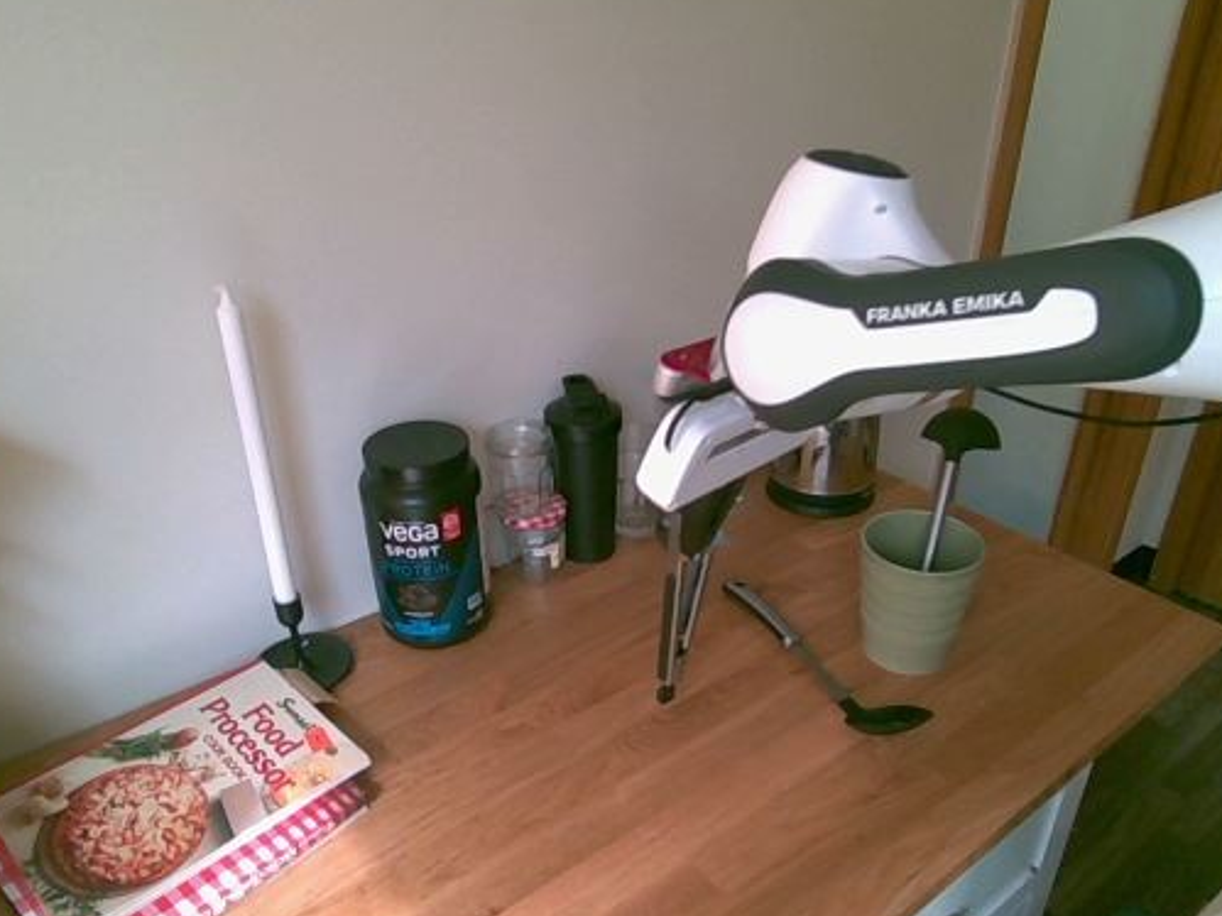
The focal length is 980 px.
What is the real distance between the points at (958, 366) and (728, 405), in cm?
24.3
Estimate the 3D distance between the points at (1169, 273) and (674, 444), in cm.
33.5
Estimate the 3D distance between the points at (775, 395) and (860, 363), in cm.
5.5
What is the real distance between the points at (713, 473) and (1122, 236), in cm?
34.2
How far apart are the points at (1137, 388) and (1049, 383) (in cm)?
3.8
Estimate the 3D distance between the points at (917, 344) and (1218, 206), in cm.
13.8
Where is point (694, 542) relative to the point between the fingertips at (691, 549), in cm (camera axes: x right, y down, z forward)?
0.0, -0.7, -1.9
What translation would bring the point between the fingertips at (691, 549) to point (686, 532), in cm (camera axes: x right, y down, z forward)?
-0.6, -1.5, -1.8
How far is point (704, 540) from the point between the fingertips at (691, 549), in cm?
2.8
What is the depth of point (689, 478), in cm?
70.9
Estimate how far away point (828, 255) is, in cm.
63.0
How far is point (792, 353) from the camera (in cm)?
54.4
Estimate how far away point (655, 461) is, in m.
0.707
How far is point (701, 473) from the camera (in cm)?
71.9
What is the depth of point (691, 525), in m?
0.820
